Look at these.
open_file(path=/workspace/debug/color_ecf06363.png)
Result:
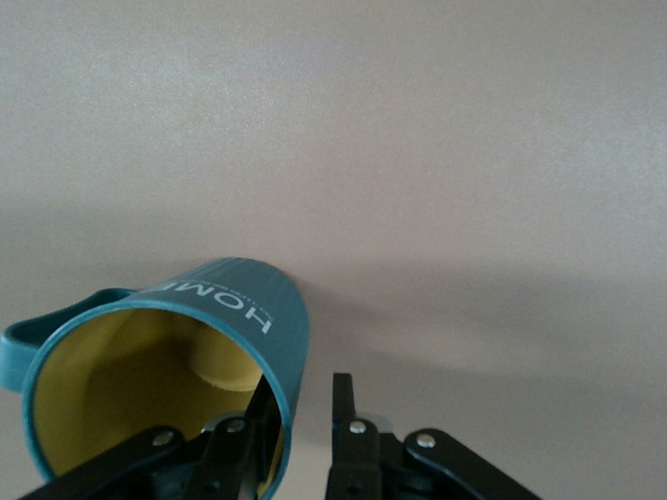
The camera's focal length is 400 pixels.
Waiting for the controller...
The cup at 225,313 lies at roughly 12.8 centimeters from the camera.
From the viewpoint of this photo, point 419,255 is 20.7 centimeters away.
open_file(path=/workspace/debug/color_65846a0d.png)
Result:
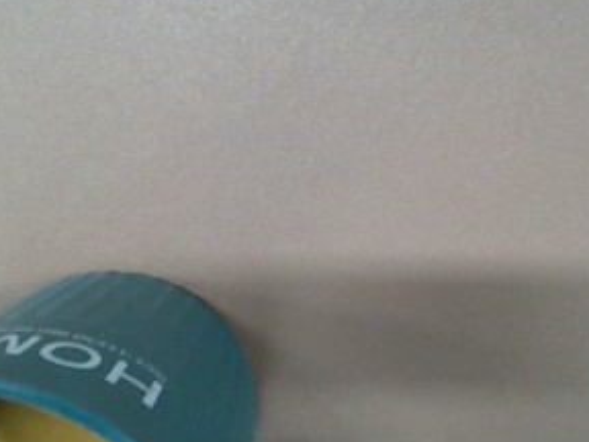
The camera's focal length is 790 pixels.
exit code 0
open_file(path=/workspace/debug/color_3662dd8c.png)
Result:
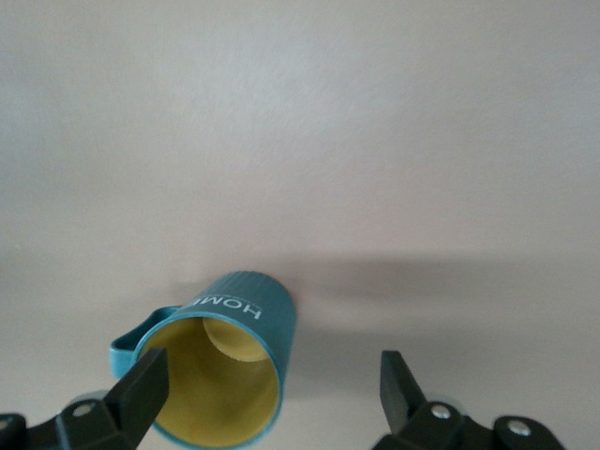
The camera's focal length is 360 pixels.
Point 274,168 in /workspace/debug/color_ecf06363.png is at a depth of 20.3 centimeters.
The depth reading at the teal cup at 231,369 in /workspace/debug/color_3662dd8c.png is 27.1 centimeters.
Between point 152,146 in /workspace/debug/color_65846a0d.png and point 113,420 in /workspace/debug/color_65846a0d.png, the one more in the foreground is point 113,420 in /workspace/debug/color_65846a0d.png.
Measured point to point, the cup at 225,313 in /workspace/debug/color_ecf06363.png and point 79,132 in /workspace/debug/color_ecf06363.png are 14.6 centimeters apart.
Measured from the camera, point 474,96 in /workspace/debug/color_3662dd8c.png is 25.2 centimeters away.
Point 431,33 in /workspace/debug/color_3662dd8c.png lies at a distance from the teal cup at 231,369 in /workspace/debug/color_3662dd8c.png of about 28.2 centimeters.
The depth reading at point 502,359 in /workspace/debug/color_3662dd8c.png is 27.4 centimeters.
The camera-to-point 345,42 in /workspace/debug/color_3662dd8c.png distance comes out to 25.6 centimeters.
